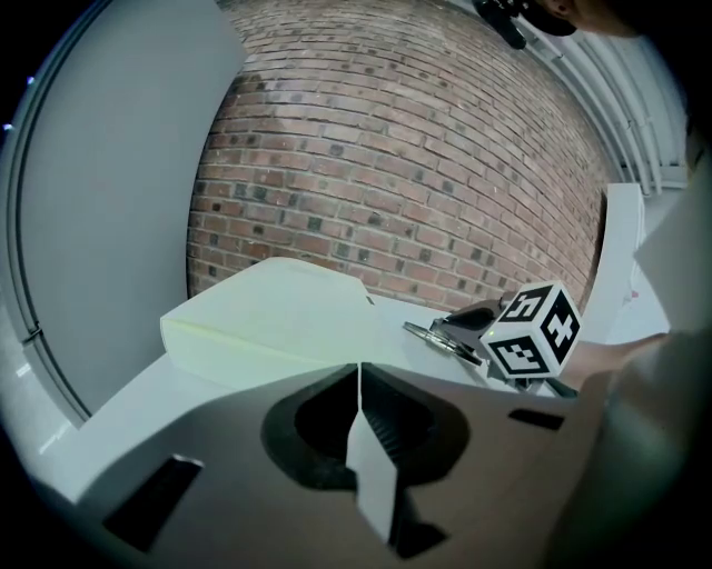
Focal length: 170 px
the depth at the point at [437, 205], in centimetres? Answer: About 47.8 cm
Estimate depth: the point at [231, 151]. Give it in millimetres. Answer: About 397 mm
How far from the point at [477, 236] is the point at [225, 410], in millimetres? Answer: About 697 mm
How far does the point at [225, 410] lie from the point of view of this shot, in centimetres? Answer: About 4.4 cm
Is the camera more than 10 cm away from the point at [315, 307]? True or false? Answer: True
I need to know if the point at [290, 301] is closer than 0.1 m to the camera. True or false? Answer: False
